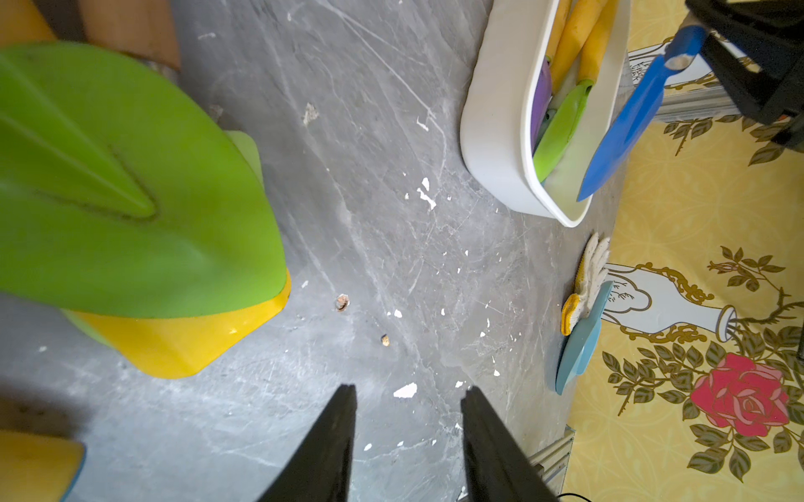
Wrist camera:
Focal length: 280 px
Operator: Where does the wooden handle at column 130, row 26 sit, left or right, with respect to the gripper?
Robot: I'm going with left.
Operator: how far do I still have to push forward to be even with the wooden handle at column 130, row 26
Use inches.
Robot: It's 1.6 inches.
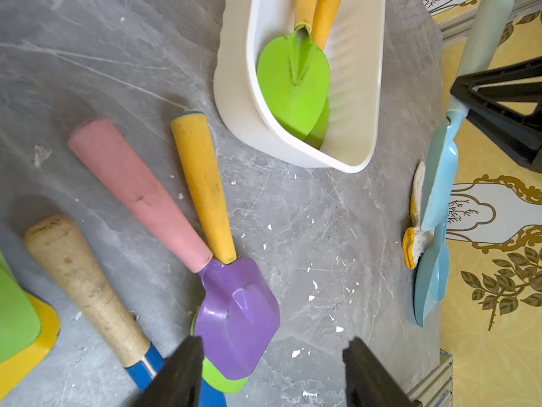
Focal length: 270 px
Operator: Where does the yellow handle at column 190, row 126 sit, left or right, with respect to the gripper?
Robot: I'm going with left.
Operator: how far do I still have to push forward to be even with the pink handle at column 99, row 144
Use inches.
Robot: It's 3.1 inches.
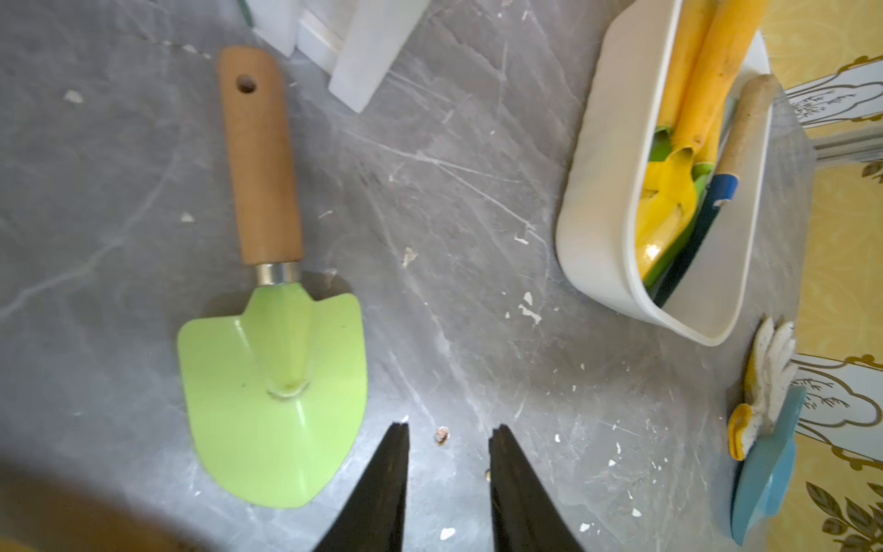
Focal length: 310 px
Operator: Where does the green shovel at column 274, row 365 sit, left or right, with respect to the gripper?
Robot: I'm going with left.
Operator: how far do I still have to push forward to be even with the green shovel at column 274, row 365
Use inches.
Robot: It's 1.4 inches.
